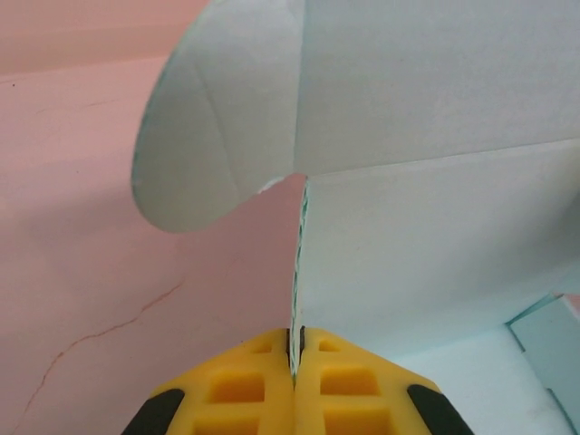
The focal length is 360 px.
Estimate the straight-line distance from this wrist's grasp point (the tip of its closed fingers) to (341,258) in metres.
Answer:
0.027

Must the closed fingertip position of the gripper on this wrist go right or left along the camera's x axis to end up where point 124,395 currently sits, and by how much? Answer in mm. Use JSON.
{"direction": "left", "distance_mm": 83}

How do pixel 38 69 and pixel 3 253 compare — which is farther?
pixel 38 69

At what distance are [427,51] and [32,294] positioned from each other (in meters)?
0.230

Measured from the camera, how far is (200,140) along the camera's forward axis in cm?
6.4

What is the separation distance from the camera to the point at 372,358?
74 mm

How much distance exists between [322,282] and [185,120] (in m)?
0.061

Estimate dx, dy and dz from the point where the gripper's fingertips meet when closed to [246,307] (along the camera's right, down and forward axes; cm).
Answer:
(-2.8, 1.9, 11.9)

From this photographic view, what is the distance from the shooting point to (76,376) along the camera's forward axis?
0.176 m

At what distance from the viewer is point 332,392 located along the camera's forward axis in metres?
0.072

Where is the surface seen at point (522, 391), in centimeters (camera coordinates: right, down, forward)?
(12.5, 9.5, 19.1)

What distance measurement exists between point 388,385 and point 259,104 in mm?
55

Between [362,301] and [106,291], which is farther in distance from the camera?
[106,291]

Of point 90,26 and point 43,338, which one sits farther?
point 90,26

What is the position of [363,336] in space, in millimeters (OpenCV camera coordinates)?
(30, 49, 146)

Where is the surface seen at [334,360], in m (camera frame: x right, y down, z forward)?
(0.009, 0.030, 0.074)

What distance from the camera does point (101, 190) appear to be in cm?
25.6

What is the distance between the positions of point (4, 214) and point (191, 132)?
24.0 centimetres

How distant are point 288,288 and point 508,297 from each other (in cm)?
11.9

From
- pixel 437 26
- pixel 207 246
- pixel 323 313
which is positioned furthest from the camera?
pixel 207 246

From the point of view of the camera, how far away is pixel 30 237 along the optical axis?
8.76 inches

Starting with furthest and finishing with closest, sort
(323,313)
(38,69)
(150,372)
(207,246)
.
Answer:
(38,69) → (207,246) → (150,372) → (323,313)

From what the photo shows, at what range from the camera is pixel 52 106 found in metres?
0.310

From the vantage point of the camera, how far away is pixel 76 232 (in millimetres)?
230

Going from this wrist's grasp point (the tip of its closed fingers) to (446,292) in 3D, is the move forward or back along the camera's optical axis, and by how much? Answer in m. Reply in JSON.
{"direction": "forward", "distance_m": 0.044}

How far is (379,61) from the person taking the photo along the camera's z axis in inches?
2.41

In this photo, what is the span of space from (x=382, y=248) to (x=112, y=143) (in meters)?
0.264
